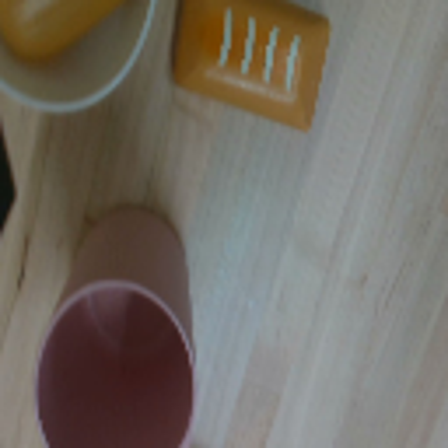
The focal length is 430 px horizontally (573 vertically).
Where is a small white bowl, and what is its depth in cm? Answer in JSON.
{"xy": [92, 71], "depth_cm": 23.5}
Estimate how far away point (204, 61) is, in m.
0.26
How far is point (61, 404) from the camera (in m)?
0.24
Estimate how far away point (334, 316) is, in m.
0.33
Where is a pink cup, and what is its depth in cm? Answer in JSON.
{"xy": [120, 341], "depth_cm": 30.6}
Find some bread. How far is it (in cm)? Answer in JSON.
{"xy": [253, 57], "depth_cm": 25.8}
